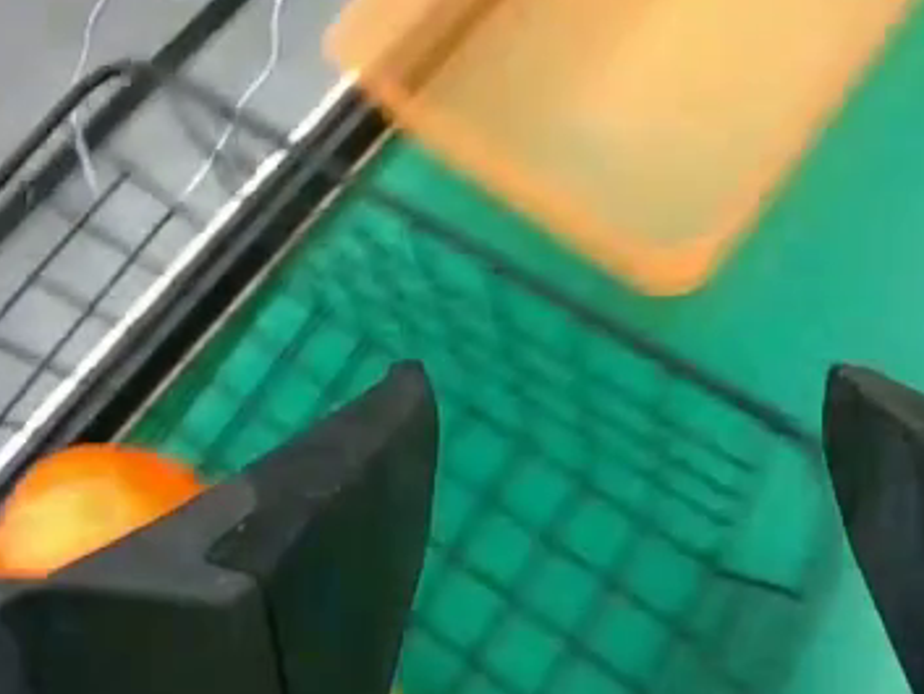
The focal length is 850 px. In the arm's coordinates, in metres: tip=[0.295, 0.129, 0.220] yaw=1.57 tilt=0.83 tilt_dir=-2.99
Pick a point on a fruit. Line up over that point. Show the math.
Fruit: pixel (98, 488)
Spot straight below the gripper: (691, 580)
Gap right in the image ≈ -0.199 m
Gap up in the image ≈ 0.027 m
Image right, in the arm's axes = (cos(yaw), sin(yaw)) = (cos(1.57), sin(1.57)) = (0.001, 1.000)
Image up, in the arm's axes = (-sin(yaw), cos(yaw)) = (-1.000, 0.001)
Move = gap right × image right + gap up × image up = -0.199 × (0.001, 1.000) + 0.027 × (-1.000, 0.001) = (-0.027, -0.199) m
Goal = tip + move = (0.295, 0.129) + (-0.027, -0.199) = (0.268, -0.070) m
Length of the move = √((-0.027)² + (-0.199)²) = 0.201 m
Lined up to begin with (within 0.02 m)? 0.201 ≥ 0.02, so no
